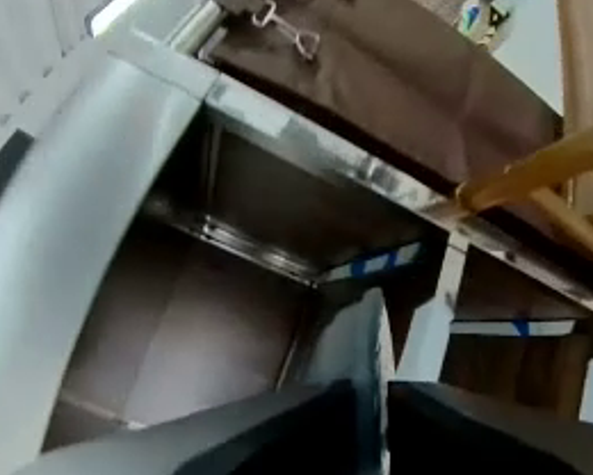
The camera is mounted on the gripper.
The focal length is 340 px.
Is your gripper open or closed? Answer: It looks closed or nearly closed.
The spot at x=363, y=405 from the point at x=359, y=176, distance in centimeters? Tell me briefly. Answer: Around 18.5 cm.
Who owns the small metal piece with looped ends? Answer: I can't tell who owns it from the photo.
Tell which is farther away: the point at x=329, y=10 or the point at x=553, y=181. Answer in a sentence. Answer: It's the point at x=329, y=10.
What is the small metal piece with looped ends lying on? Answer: A brown surface.
which is nearer, the point at x=359, y=176 or the spot at x=363, y=405
Tell me briefly. Answer: The spot at x=363, y=405.
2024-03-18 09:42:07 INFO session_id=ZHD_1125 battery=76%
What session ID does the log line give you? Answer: ZHD_1125
